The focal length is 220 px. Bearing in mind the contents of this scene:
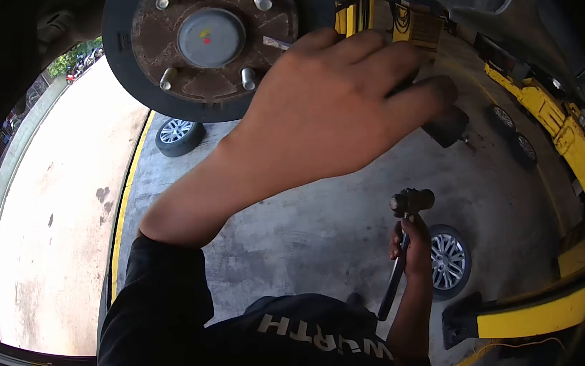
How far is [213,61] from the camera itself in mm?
146

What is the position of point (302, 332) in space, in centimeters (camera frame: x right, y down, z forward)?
(1.7, 20.1, 24.8)

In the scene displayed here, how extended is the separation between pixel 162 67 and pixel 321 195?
1.539 meters

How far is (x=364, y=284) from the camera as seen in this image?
136.6 centimetres

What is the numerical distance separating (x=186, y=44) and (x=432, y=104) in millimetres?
169

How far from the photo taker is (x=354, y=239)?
1531 millimetres

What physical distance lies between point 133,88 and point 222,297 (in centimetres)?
148.9

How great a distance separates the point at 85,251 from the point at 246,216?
6.103 ft

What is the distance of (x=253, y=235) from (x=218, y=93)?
149.3 centimetres

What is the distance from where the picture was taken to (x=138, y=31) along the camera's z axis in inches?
4.37

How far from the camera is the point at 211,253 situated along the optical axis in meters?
1.499

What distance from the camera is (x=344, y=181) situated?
1.631 meters

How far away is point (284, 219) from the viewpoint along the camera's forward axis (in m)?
1.638

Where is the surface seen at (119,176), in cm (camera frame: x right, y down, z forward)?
(-200.0, -8.4, 196.4)

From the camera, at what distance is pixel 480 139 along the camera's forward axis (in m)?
2.108

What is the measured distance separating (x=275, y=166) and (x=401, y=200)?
0.311 meters

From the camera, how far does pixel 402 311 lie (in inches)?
13.77

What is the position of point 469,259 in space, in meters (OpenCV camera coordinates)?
(1.348, 0.552, 1.177)
